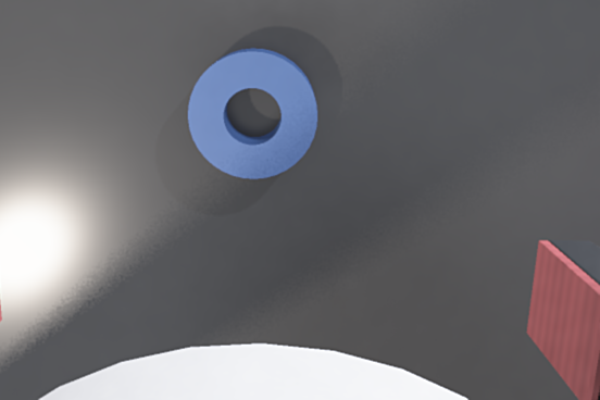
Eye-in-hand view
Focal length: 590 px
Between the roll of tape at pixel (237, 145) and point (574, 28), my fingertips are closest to the roll of tape at pixel (237, 145).
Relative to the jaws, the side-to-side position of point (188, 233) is 5 cm to the left.
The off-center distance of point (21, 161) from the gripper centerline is 15 cm to the left.
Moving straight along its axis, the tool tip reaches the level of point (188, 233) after 23 cm.
